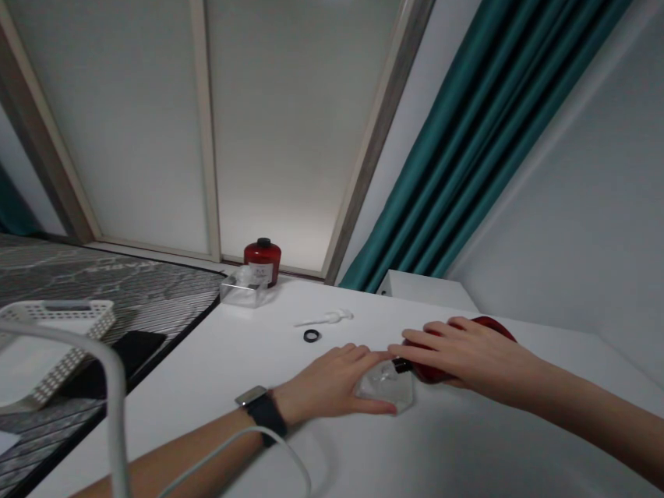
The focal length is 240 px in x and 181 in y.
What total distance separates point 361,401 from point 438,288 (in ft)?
3.423

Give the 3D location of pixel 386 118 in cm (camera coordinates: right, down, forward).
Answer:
(22.4, -70.9, 101.5)

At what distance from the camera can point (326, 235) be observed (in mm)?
1722

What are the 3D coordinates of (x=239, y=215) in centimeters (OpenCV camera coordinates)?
(-57.3, -27.5, 159.2)

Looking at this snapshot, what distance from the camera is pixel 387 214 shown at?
3.855ft

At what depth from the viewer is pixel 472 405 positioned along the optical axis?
13.94 inches

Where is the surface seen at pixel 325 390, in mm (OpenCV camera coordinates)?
(-7, 224, 287)

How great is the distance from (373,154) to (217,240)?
4.229 ft

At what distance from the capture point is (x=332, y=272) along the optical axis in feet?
5.238

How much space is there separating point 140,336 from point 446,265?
1301 mm

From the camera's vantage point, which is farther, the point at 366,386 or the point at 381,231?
the point at 381,231

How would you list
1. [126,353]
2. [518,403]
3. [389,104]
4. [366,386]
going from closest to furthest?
1. [518,403]
2. [366,386]
3. [126,353]
4. [389,104]

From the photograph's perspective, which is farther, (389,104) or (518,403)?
(389,104)

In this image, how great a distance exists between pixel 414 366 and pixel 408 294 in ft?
2.945

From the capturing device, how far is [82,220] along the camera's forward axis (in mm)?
1824

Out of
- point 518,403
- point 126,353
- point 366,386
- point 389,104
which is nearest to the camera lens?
point 518,403

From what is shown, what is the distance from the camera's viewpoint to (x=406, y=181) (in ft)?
3.475

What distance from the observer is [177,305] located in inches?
28.40

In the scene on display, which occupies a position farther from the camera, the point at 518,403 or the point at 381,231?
the point at 381,231

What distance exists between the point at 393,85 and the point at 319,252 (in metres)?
1.206

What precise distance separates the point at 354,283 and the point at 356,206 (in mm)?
599

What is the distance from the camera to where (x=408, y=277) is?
1.233m

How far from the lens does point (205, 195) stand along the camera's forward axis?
154.2 centimetres
